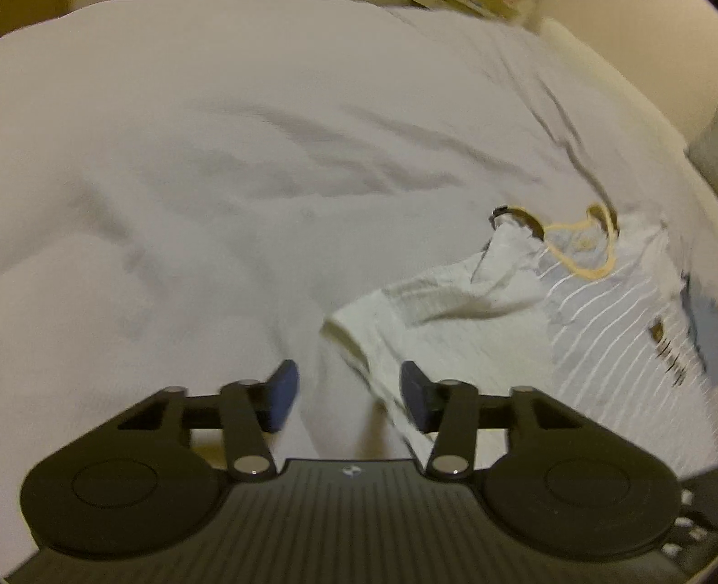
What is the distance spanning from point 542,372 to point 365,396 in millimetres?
145

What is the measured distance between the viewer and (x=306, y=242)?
0.710 ft

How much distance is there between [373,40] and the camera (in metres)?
0.455

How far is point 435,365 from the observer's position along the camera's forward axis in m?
0.202

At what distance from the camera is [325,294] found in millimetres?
204

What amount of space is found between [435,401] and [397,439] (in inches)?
3.39

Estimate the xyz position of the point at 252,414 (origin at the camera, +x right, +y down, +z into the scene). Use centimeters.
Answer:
(-2.9, 3.3, 8.4)

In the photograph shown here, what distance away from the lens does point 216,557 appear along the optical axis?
3.7 centimetres

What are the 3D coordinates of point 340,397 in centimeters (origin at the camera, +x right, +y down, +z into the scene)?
(-1.0, 5.7, 17.6)

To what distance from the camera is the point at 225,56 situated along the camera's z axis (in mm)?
293

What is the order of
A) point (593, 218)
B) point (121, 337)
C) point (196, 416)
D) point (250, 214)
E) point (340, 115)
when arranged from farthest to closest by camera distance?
point (593, 218), point (340, 115), point (250, 214), point (121, 337), point (196, 416)

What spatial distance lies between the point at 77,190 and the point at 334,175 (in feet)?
0.629

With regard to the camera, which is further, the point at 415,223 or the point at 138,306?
the point at 415,223

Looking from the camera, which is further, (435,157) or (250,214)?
(435,157)

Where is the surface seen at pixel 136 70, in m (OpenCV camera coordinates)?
(-0.231, -0.234, 0.241)

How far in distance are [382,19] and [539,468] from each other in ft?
2.654

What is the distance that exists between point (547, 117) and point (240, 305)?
2.093 ft

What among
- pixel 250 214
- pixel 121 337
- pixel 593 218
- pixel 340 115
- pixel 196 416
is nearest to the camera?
pixel 196 416

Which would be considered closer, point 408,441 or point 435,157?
point 408,441

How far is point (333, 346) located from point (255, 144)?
16.0 cm

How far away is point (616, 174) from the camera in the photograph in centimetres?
47.5

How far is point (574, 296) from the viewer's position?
0.291 meters

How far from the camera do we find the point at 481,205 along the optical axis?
1.004ft
